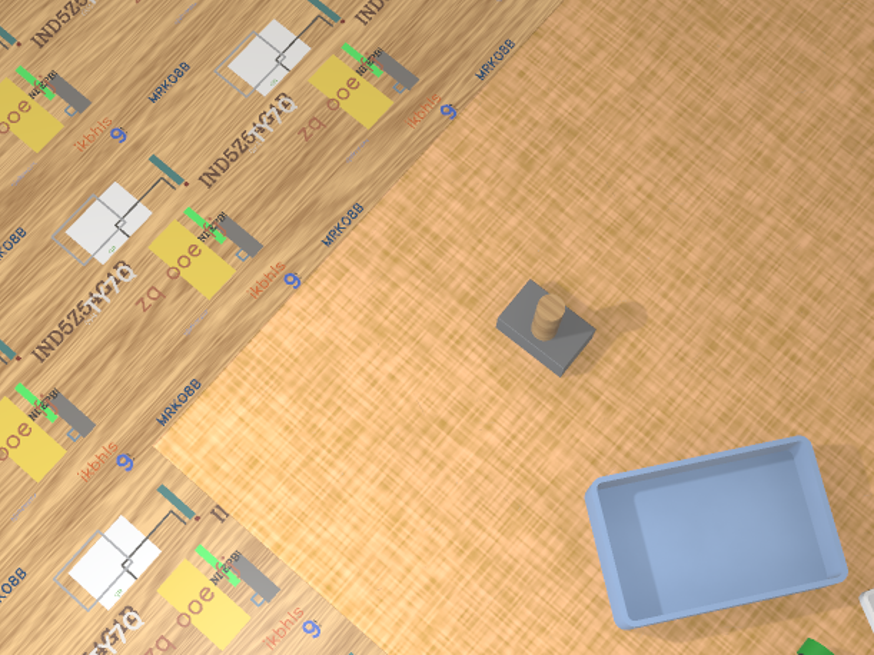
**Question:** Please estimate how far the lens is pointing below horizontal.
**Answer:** 75°

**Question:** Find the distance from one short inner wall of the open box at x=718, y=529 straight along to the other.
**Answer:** 16.4 centimeters

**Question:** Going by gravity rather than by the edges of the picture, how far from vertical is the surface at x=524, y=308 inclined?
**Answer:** 90°

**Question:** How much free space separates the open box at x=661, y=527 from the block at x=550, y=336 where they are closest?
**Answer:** 9.1 centimeters

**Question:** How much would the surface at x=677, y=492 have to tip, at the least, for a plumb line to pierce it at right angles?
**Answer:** 0°

